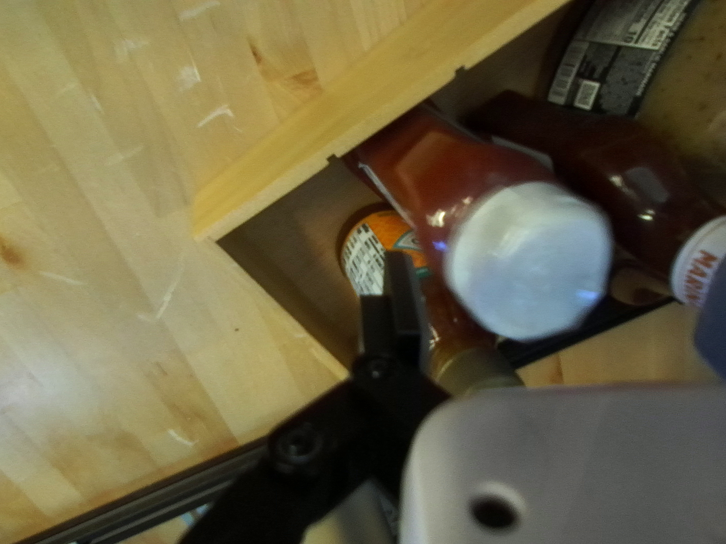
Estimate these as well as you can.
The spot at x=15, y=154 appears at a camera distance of 10 inches.
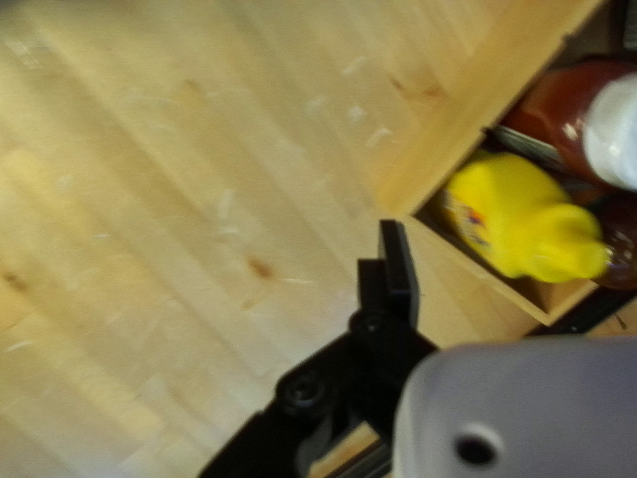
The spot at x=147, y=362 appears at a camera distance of 15 inches.
